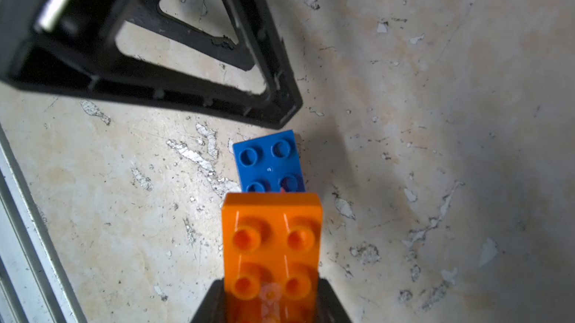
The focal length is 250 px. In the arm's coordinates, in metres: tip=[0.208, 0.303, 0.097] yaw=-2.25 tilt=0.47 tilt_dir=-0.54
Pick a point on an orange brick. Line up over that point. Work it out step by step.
Orange brick: at (273, 239)
Spot straight below the gripper: (263, 293)
Error right in the picture: about 0.004 m
Error up in the picture: about 0.025 m
Picture right, in the arm's axes = (cos(yaw), sin(yaw)) = (cos(-2.25), sin(-2.25)) = (-0.628, -0.778)
Picture up, in the arm's axes = (-sin(yaw), cos(yaw)) = (0.778, -0.628)
Move = error right * picture right + error up * picture up = 0.004 * (-0.628, -0.778) + 0.025 * (0.778, -0.628) = (0.017, -0.019) m
Goal = tip + move = (0.208, 0.303) + (0.017, -0.019) = (0.225, 0.284) m
Length of the move = sqrt(0.017^2 + (-0.019)^2) = 0.025 m
Already lined up (within 0.02 m)? 0.025 >= 0.02, so no
